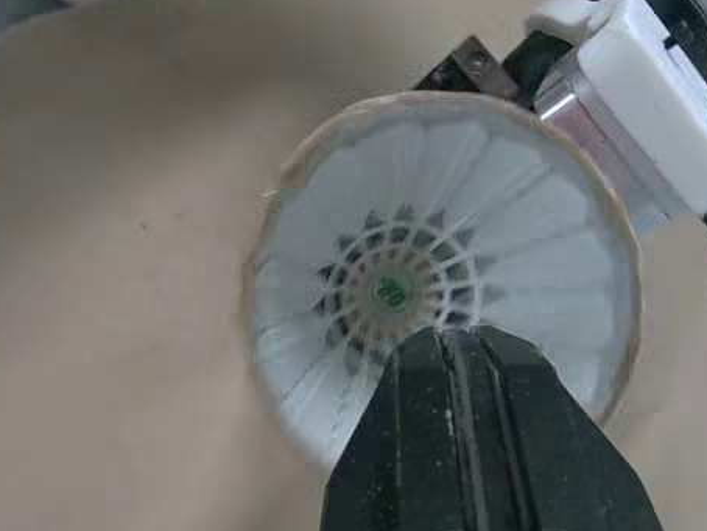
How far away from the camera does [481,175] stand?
0.125 meters

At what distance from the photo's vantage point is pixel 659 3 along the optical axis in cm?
17.0

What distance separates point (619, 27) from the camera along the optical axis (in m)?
0.121

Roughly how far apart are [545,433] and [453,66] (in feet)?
0.381

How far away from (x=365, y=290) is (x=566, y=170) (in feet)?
0.181

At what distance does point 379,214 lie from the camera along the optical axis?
13.6 cm

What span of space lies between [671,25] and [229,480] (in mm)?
198

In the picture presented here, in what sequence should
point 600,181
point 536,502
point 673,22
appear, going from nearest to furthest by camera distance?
1. point 536,502
2. point 600,181
3. point 673,22

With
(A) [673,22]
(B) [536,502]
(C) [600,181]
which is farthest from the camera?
(A) [673,22]

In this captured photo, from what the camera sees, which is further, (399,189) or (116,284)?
(116,284)

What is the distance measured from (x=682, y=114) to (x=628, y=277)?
1.51 inches

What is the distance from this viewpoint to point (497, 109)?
114mm

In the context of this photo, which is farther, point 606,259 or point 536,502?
point 606,259

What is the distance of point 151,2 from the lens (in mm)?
250

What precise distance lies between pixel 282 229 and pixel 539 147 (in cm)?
5.4

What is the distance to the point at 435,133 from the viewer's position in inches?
4.73

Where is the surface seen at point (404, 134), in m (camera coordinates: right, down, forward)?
(0.010, -0.026, 0.121)

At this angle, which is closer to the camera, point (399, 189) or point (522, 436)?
point (522, 436)

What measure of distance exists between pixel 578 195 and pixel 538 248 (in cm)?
1.6

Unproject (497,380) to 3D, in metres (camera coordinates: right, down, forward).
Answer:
(0.017, 0.014, 0.072)

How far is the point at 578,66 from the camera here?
0.130 m

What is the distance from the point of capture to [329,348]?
0.148 metres

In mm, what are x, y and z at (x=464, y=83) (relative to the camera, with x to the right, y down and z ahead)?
(29, -46, 155)
